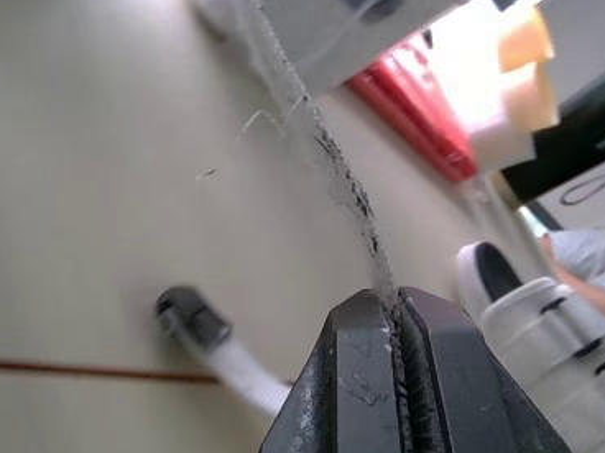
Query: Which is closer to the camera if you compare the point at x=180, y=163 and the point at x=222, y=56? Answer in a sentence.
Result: Of the point at x=222, y=56 and the point at x=180, y=163, the one nearer the lens is the point at x=180, y=163.
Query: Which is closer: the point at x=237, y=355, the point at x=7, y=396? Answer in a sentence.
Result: Measured from the camera, the closer of the point at x=237, y=355 and the point at x=7, y=396 is the point at x=7, y=396.
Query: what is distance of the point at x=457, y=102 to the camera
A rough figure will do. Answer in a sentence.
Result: In this image, the depth of the point at x=457, y=102 is roughly 23 inches.
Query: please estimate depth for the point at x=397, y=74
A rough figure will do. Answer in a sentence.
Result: Relative to the camera, the point at x=397, y=74 sits at a depth of 17 inches.
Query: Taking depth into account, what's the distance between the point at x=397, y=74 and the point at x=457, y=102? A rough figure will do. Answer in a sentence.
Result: A string stretched from the point at x=397, y=74 to the point at x=457, y=102 would measure 6 inches.
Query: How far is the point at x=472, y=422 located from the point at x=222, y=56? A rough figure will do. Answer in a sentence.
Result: The direct distance between the point at x=472, y=422 and the point at x=222, y=56 works out to 10 inches.
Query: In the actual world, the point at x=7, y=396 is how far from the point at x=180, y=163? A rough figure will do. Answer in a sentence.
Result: The vector from the point at x=7, y=396 to the point at x=180, y=163 has a length of 4 inches.
